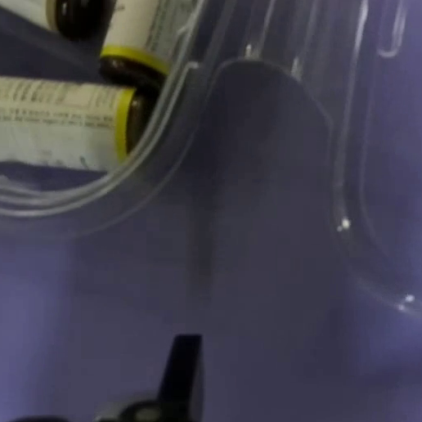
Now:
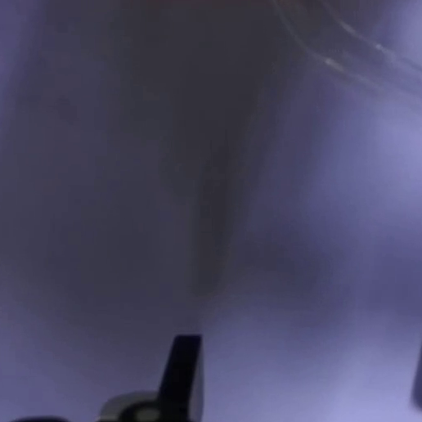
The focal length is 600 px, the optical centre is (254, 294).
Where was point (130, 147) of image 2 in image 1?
[258, 340]
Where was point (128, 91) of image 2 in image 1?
[249, 291]
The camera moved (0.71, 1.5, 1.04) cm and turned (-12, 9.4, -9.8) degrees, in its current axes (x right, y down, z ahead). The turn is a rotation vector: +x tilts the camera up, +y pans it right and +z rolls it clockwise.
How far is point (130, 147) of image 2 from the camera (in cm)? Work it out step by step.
Same point in image 1: (258, 340)
Lens distortion: small
Corrected for the turn = (258, 340) rotated by (12, -9.4, 9.8) degrees = (161, 205)
Parallax in y = 205 − 147 = 58 px
Pixels from centre = 205 − 294 = -89 px
Depth = (focal length × move down − pixels from centre × move ahead) / parallax = (600 × 1.5 − (-89) × 1.04) / 58 = (900 − (-92.56)) / 58 = 992.56 / 58 = 17.1 cm
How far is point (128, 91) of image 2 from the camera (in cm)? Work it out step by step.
Same point in image 1: (249, 291)
Lens distortion: small
Corrected for the turn = (249, 291) rotated by (12, -9.4, 9.8) degrees = (160, 153)
Parallax in y = 153 − 91 = 62 px
Pixels from centre = 153 − 294 = -141 px
Depth = (focal length × move down − pixels from centre × move ahead) / parallax = (600 × 1.5 − (-141) × 1.04) / 62 = (900 − (-146.64)) / 62 = 1046.64 / 62 = 16.9 cm
